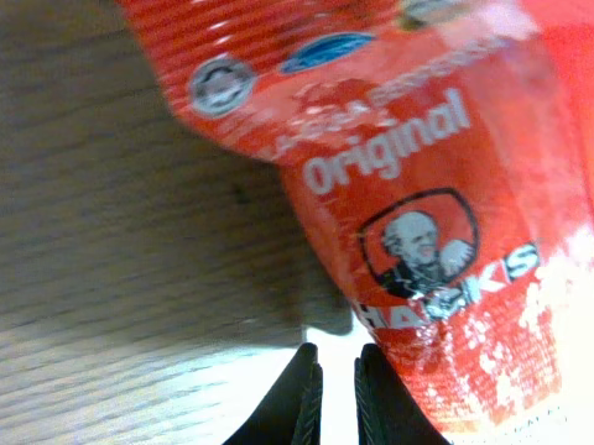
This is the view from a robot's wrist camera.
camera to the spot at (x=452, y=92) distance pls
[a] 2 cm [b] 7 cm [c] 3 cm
[b]
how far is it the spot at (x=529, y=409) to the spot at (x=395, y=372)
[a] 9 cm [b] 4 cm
[b]
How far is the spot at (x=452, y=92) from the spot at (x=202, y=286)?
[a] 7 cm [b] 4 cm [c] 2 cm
[a]
